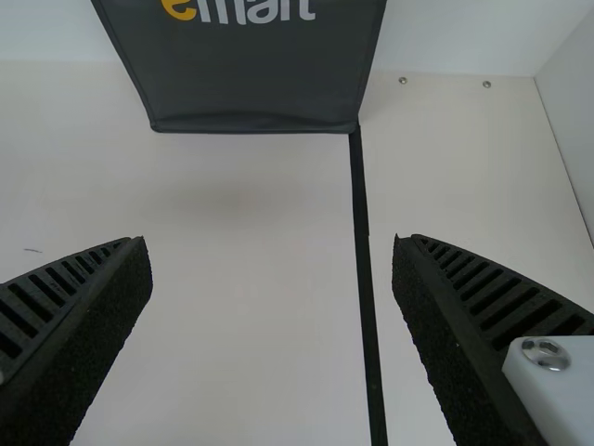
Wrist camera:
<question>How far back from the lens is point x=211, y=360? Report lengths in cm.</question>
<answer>39.8 cm</answer>
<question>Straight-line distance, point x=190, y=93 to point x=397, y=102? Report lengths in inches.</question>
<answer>12.3 in</answer>
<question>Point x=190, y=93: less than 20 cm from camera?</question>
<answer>nope</answer>
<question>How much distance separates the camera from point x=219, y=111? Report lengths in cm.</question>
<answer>49.0 cm</answer>
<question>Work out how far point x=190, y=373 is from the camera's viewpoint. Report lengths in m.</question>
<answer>0.392 m</answer>
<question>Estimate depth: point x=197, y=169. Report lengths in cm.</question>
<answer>50.1 cm</answer>
